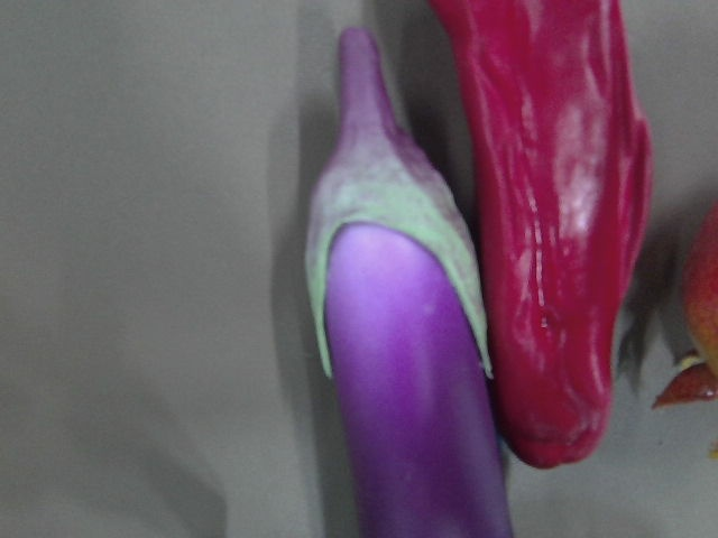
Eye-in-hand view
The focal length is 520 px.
depth at the spot at (664,202): 15 cm.
distance camera to the spot at (381,423): 11 cm.
camera-to-spot at (414,385) distance: 11 cm.
the spot at (106,89) depth estimate: 12 cm.
the spot at (206,392) z-depth: 14 cm.
camera depth of the spot at (487,39): 10 cm.
